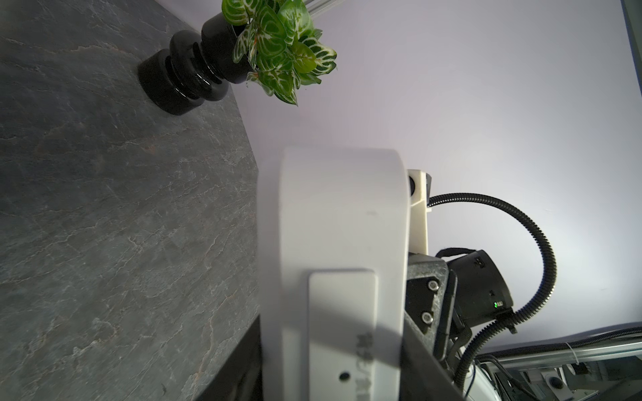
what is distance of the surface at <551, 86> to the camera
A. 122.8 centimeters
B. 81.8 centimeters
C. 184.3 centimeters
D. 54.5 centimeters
D.
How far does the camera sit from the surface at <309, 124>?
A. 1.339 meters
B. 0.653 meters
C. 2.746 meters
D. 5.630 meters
B.
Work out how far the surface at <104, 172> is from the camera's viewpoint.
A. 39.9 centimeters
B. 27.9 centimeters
B.
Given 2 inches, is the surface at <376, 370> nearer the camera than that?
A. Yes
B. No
B.
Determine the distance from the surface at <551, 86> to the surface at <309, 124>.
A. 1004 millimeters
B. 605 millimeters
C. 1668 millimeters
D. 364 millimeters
B.
